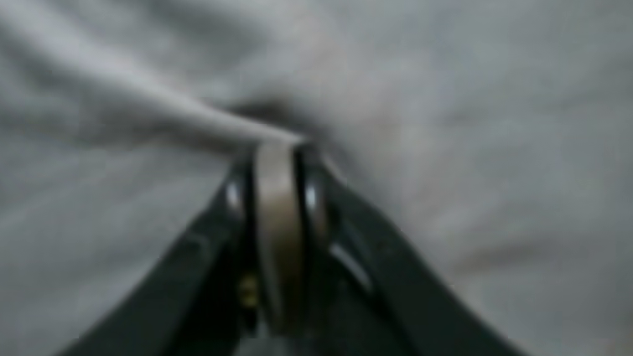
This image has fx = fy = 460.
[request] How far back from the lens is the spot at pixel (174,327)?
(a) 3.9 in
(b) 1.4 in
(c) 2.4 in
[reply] c
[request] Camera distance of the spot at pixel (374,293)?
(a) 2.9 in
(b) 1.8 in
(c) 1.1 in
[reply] a
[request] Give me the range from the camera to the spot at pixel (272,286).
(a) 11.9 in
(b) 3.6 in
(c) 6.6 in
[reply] b
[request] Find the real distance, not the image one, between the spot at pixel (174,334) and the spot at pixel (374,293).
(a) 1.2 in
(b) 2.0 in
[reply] a
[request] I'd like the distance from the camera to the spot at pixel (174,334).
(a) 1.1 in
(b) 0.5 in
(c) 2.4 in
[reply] c
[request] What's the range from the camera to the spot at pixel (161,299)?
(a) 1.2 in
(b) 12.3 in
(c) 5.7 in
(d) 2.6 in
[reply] d
